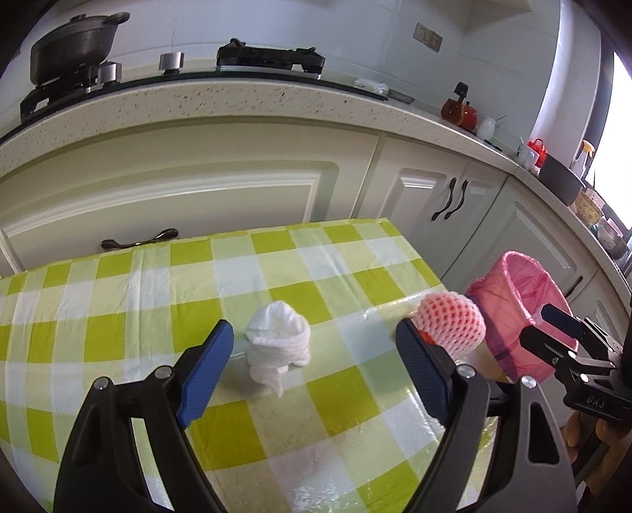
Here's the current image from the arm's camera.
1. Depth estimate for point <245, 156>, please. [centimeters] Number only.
28.1
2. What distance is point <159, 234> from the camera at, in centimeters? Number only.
29.7
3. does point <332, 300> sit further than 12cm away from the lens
Yes
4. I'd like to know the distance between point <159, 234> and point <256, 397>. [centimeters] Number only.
25.7
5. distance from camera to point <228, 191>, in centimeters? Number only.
30.8
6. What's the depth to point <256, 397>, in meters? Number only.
0.184
